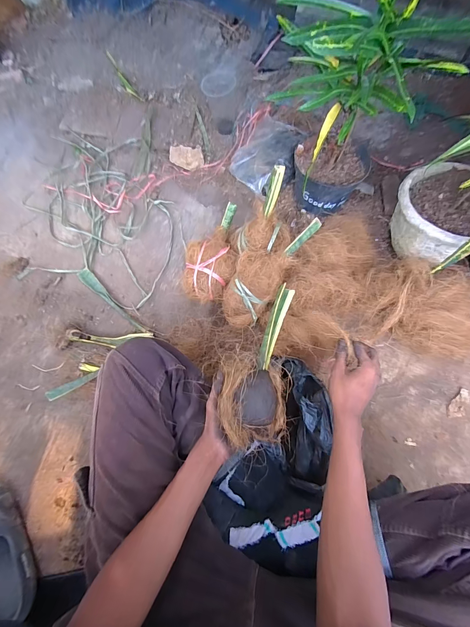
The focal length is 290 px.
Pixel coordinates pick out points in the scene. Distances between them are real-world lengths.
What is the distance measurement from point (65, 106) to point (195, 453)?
1.077 meters

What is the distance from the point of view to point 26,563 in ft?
1.612

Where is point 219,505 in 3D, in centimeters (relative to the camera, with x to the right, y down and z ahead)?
(-2.7, 33.2, 47.2)

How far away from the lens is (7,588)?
1.546 ft

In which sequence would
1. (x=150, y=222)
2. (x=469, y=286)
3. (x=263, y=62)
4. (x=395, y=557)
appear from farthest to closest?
1. (x=263, y=62)
2. (x=150, y=222)
3. (x=469, y=286)
4. (x=395, y=557)

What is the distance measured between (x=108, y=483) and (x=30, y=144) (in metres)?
0.960

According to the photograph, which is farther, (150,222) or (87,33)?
(87,33)

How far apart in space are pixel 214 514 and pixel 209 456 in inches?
4.51

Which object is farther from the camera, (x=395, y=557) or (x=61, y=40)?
(x=61, y=40)

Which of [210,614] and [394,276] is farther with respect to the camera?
[394,276]

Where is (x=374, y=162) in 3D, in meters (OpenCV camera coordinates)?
(0.382, -0.407, 0.817)

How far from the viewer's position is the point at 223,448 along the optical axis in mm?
453

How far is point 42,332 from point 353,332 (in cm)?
72.6

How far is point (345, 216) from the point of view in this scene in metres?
0.712

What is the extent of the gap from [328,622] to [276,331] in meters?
0.378

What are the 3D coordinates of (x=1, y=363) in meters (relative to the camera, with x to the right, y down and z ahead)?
(-0.540, 0.119, 0.659)

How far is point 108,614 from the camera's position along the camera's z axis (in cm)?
29.9

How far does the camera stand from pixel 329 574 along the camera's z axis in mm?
321

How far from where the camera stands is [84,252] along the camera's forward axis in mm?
754

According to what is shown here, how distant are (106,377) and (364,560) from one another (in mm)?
443

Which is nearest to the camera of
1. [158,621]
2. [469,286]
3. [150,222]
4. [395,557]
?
[158,621]

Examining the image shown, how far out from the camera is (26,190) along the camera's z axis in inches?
32.53

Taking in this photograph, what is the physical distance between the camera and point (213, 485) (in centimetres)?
48.1
